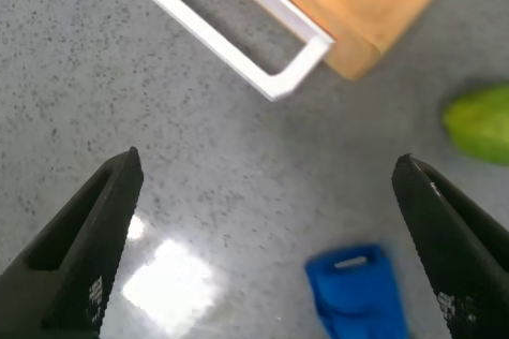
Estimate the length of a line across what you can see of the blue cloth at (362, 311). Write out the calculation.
Actual size: about 5.9 cm
Opposite edges: (324, 323), (400, 300)
Size in pixels = sqrt((400 - 324)^2 + (323 - 300)^2) = 79 px
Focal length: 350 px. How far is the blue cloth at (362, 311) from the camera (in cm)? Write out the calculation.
Depth = focal length * actual size / size in pixels = 350 * 5.9 / 79 = 26.1 cm
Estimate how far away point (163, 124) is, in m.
0.298
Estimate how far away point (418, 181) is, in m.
0.106
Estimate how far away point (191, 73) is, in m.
0.296
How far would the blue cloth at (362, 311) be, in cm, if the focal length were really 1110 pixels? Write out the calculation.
Depth = focal length * actual size / size in pixels = 1110 * 5.9 / 79 = 82.9 cm
